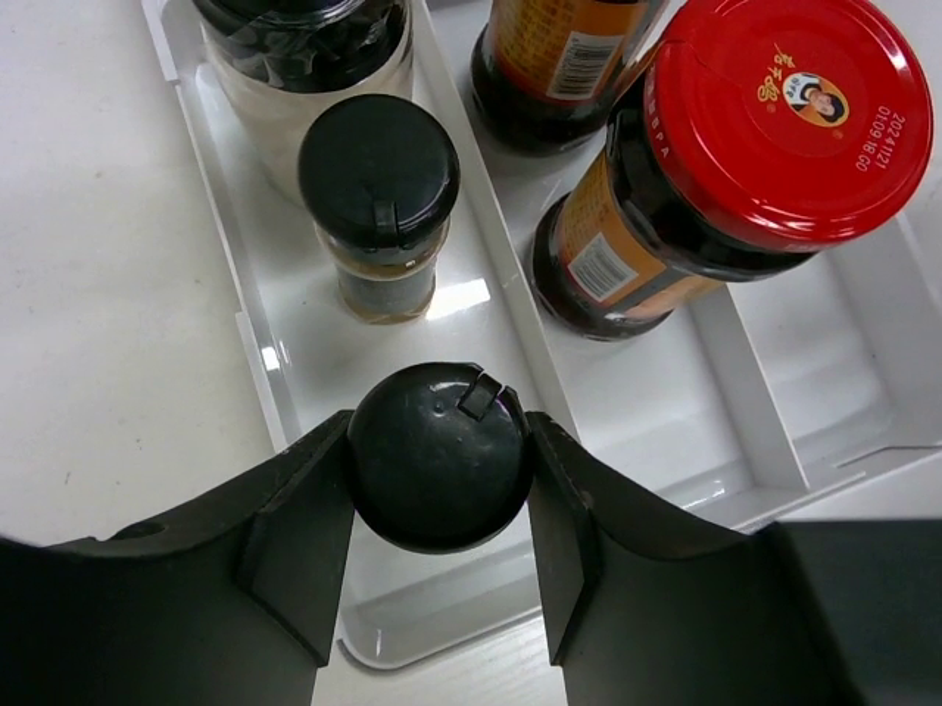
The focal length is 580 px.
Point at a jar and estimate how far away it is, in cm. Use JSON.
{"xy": [770, 136], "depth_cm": 12.3}
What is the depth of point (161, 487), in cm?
22.9
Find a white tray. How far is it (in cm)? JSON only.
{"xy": [789, 389], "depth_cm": 26.2}
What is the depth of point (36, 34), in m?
0.249
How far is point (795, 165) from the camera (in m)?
0.123
